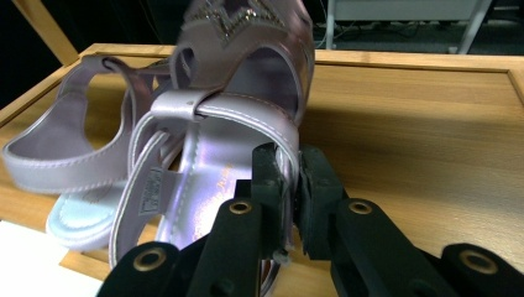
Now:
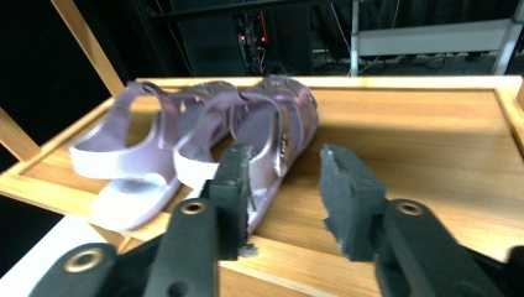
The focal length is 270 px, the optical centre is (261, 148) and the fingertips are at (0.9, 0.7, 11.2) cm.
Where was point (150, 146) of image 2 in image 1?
[120, 146]
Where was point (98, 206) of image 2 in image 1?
[54, 219]
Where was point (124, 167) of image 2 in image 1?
[87, 177]
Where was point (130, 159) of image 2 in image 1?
[94, 165]
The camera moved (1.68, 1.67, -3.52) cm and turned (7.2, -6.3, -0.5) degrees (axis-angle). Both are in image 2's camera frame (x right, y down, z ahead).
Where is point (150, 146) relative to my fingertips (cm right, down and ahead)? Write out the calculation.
In image 1: (120, 146)
Lens distortion: small
With the camera's turn undone = (120, 146) rotated by (-7.2, 6.3, 0.5) degrees = (155, 178)
Parallax in y = 178 - 146 = 32 px
Pixels from centre = 178 - 148 = 30 px
Depth = (focal length × move down - pixels from centre × move ahead) / parallax = (270 × 1.67 - 30 × (-3.52)) / 32 = (450.9 - (-105.6)) / 32 = 556.5 / 32 = 17.4 cm
Right of the camera = (x - centre x) × depth / focal length = (150 - 261) × 17.4 / 270 = -7.2 cm
Down from the camera = (y - centre y) × depth / focal length = (146 - 148) × 17.4 / 270 = -0.1 cm
From the fingertips = (right, down, depth) - fingertips = (-7.2, -0.1, 17.4) - (0.9, 0.7, 11.2) = (-8.1, -0.8, 6.2) cm
Would closing now pinch that exact spot? no
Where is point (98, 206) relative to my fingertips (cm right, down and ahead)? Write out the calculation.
In image 1: (54, 219)
Lens distortion: small
With the camera's turn undone = (54, 219) rotated by (-7.2, 6.3, 0.5) degrees = (90, 248)
Parallax in y = 248 - 206 = 42 px
Pixels from centre = 248 - 148 = 100 px
Depth = (focal length × move down - pixels from centre × move ahead) / parallax = (270 × 1.67 - 100 × (-3.52)) / 42 = (450.9 - (-352)) / 42 = 802.9 / 42 = 19.1 cm
Right of the camera ≈ -11.7 cm
Down from the camera ≈ 4.1 cm
From the fingertips = (right, down, depth) - fingertips = (-11.7, 4.1, 19.1) - (0.9, 0.7, 11.2) = (-12.6, 3.4, 7.9) cm
Would closing now pinch that exact spot? no
